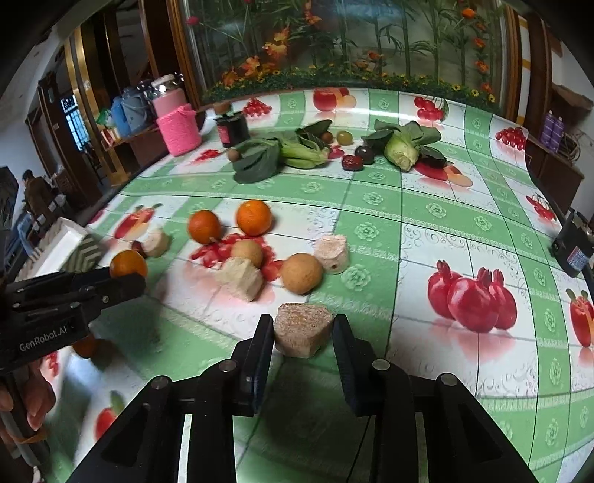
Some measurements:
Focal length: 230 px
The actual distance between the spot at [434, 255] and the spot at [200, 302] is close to 19.1 cm.
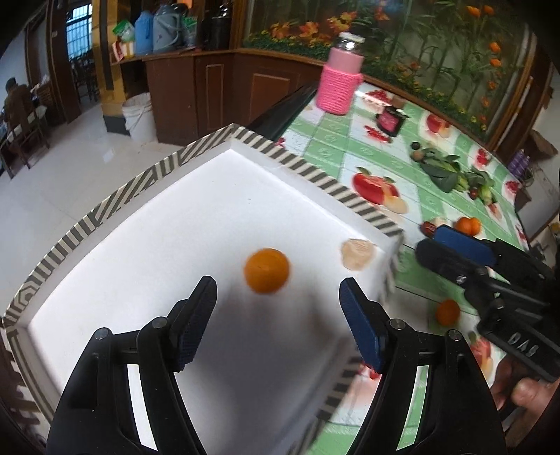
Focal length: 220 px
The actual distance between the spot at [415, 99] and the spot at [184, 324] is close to 141.2 cm.
